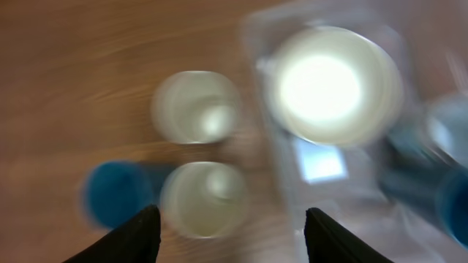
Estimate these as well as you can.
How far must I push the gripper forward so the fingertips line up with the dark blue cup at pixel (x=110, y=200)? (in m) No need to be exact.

Roughly 0.19 m.

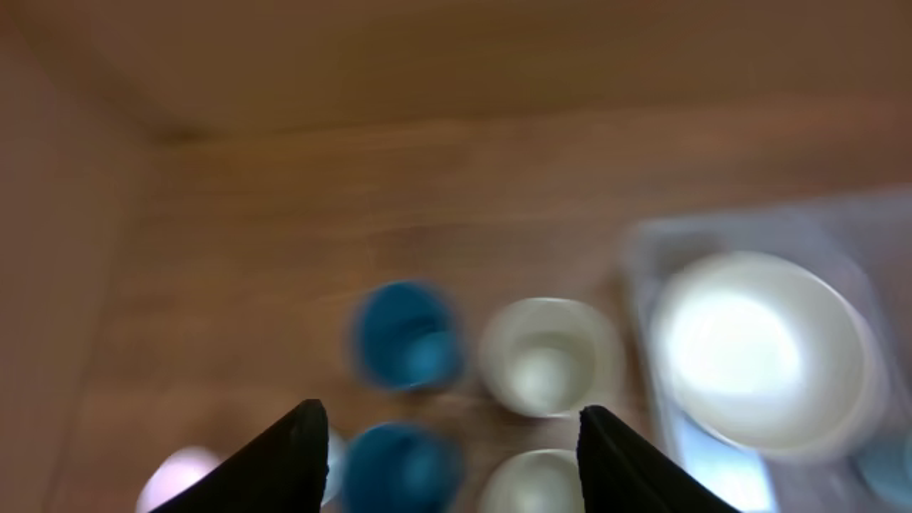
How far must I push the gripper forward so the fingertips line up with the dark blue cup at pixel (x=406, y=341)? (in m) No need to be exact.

Roughly 0.34 m.

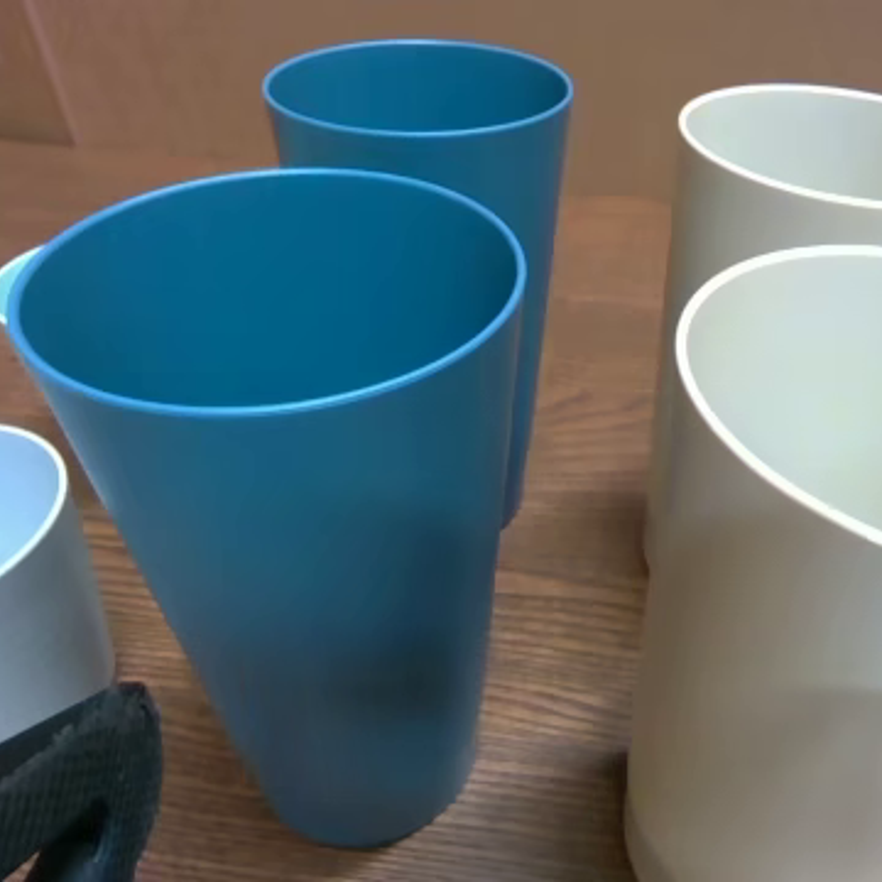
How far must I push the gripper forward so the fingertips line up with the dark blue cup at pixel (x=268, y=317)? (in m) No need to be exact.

Roughly 0.11 m.

